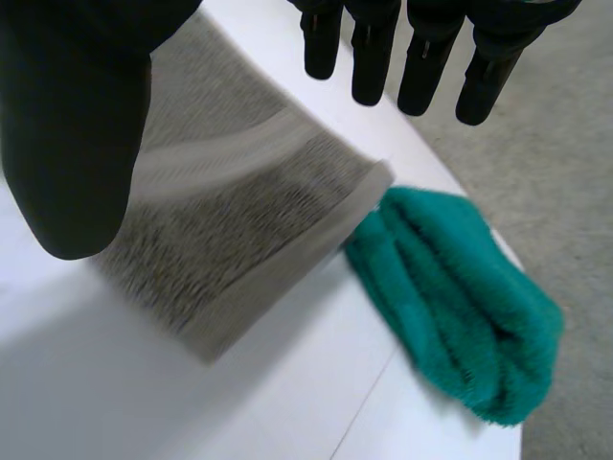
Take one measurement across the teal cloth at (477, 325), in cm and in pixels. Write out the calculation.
Actual span ≈ 14.8 cm
Endpoints: (379, 206), (540, 401)
Span in the image = √((540 - 379)² + (401 - 206)²) = 253 px
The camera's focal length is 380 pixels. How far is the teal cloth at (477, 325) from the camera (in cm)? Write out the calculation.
Distance = focal length · actual span / span in the image = 380 · 14.8 / 253 = 22.2 cm
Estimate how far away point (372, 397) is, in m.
0.21
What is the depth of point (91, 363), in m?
0.14
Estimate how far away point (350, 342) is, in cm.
22.8
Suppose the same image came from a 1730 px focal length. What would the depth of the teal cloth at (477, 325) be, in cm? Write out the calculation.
Distance = focal length · actual span / span in the image = 1730 · 14.8 / 253 = 101.2 cm
